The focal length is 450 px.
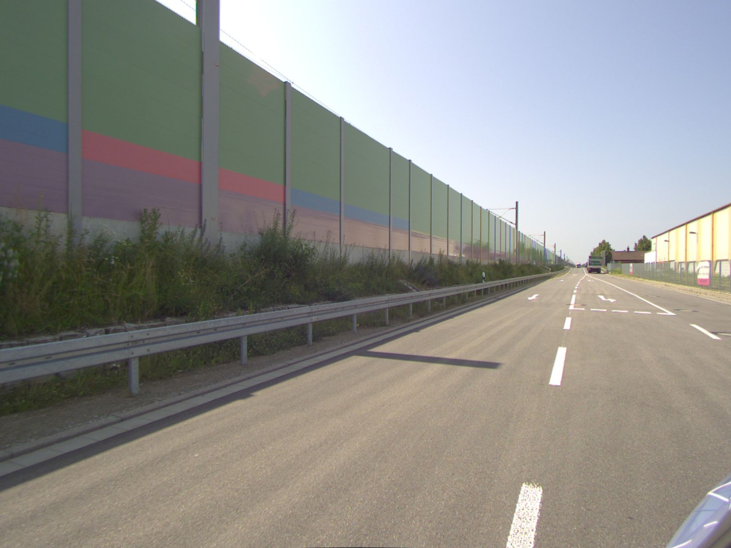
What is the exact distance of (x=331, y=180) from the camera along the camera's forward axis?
637 inches

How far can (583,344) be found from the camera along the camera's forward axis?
869 cm

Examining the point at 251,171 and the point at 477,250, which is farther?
the point at 477,250

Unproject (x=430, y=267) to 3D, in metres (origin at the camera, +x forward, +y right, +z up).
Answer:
(22.15, 3.14, 0.29)

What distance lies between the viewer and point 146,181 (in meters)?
9.23

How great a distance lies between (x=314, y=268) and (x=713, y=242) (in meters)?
62.6

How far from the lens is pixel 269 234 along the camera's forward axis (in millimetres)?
11781

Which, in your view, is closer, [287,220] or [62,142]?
[62,142]

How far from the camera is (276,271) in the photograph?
1133cm

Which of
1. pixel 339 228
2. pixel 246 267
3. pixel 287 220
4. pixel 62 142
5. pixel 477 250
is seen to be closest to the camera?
pixel 62 142

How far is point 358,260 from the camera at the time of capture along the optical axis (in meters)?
17.9

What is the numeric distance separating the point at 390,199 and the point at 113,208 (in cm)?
1401

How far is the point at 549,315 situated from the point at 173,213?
11085 millimetres

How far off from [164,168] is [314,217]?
6.05 meters

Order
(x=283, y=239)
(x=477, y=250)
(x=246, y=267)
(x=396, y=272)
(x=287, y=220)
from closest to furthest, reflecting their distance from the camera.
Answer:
1. (x=246, y=267)
2. (x=283, y=239)
3. (x=287, y=220)
4. (x=396, y=272)
5. (x=477, y=250)

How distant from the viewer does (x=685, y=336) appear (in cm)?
998

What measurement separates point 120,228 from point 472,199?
3142 cm

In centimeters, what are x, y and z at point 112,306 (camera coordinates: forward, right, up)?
(741, -417, -51)

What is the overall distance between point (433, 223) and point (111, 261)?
21062mm

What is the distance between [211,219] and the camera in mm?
10746

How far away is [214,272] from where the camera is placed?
1002 centimetres

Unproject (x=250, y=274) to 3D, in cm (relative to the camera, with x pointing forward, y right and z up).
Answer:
(1056, -270, -1)

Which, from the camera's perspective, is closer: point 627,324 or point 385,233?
point 627,324
